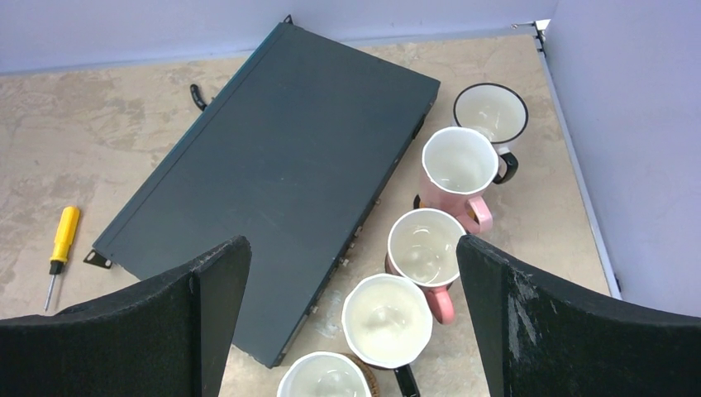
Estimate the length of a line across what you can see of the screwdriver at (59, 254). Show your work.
True size ≈ 14.2 cm
Opposite edges: (44, 308), (73, 206)
Apparent size = √((73 - 44)² + (308 - 206)²) = 106 px
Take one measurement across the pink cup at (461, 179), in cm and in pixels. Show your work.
True size ≈ 7.9 cm
Opposite edges: (421, 175), (490, 183)
Apparent size = √((490 - 421)² + (183 - 175)²) = 69 px
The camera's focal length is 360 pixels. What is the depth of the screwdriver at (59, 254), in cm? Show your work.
Distance = focal length · true size / apparent size = 360 · 14.2 / 106 = 48.2 cm
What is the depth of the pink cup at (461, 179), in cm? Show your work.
Distance = focal length · true size / apparent size = 360 · 7.9 / 69 = 41.2 cm
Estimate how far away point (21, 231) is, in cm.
52.4
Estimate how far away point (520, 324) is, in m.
0.093
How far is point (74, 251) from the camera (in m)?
0.506
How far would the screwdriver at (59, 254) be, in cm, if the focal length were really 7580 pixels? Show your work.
Distance = focal length · true size / apparent size = 7580 · 14.2 / 106 = 1015.4 cm
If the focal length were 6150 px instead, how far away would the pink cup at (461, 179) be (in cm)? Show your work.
Distance = focal length · true size / apparent size = 6150 · 7.9 / 69 = 704.1 cm
